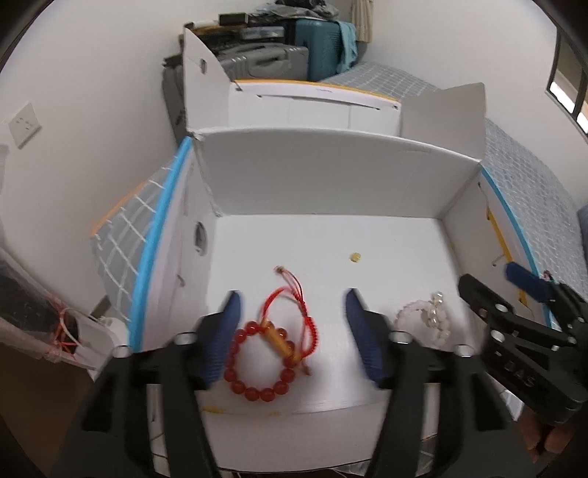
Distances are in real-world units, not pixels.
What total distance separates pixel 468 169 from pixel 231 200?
0.969 feet

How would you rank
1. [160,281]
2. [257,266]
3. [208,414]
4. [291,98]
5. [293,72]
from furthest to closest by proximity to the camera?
[293,72], [291,98], [257,266], [208,414], [160,281]

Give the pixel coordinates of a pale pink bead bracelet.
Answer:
(426,318)

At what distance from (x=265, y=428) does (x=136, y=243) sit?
0.855ft

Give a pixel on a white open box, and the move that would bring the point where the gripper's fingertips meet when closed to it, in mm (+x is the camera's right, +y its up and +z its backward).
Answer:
(331, 177), offset (41, 101, -96)

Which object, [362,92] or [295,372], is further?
[362,92]

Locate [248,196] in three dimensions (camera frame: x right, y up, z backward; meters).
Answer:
(-0.048, 0.050, -0.244)

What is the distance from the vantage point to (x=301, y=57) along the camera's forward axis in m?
0.58

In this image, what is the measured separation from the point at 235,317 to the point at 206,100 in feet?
0.75

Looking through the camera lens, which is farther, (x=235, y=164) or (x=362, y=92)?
(x=362, y=92)

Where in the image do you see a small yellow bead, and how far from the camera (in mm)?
(355, 257), 248 mm

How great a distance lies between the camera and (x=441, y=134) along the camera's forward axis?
0.27m

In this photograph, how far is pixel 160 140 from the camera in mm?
607

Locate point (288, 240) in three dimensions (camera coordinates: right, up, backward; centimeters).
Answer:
(-0.4, 0.1, -25.6)

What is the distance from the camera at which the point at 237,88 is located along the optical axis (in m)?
0.34

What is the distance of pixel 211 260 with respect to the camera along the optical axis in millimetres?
236

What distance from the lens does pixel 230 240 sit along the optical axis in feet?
0.83

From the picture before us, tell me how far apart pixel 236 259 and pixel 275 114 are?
0.28 meters

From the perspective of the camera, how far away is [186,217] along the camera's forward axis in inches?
6.67

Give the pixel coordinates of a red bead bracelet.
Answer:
[257,371]

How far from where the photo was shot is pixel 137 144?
21.25 inches
